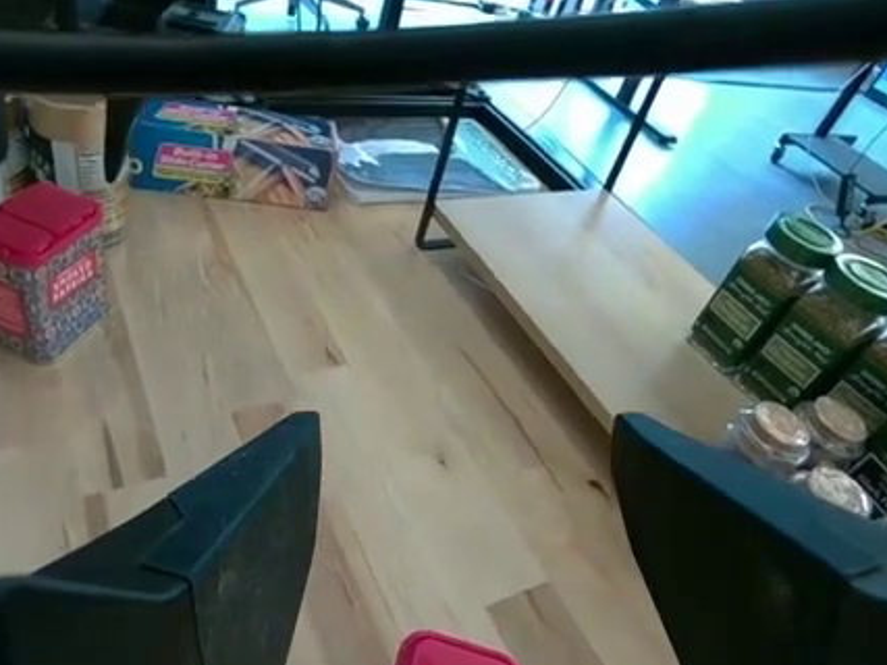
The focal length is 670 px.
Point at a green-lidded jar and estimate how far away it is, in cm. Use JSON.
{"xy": [780, 267], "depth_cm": 42.6}
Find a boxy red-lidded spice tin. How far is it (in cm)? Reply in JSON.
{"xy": [32, 240], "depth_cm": 35.4}
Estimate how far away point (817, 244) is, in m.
0.414
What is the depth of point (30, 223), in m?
0.363
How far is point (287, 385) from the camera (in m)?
0.430
